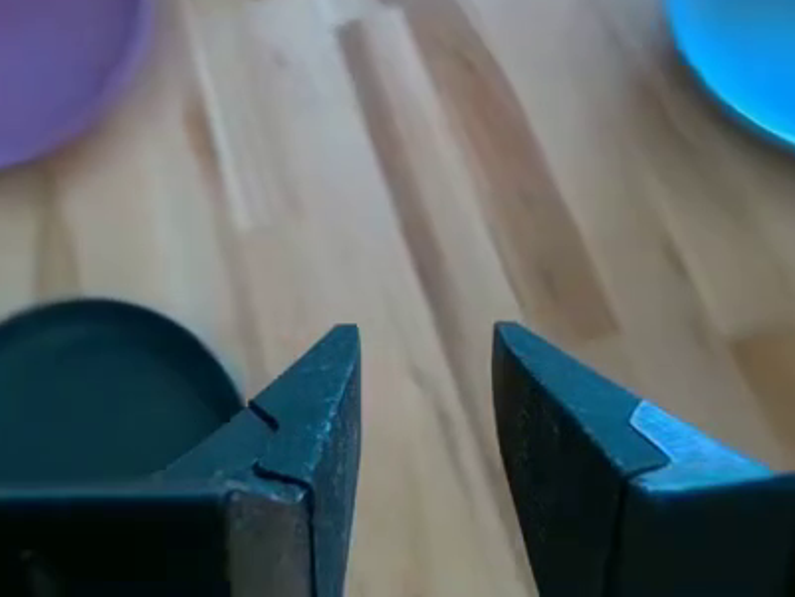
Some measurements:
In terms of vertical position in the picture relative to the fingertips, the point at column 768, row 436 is further down.
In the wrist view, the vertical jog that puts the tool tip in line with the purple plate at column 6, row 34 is 3.5 cm up.
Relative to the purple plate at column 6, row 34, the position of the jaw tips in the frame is lower.
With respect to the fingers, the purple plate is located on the left.
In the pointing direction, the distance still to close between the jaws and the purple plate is 35.6 cm.
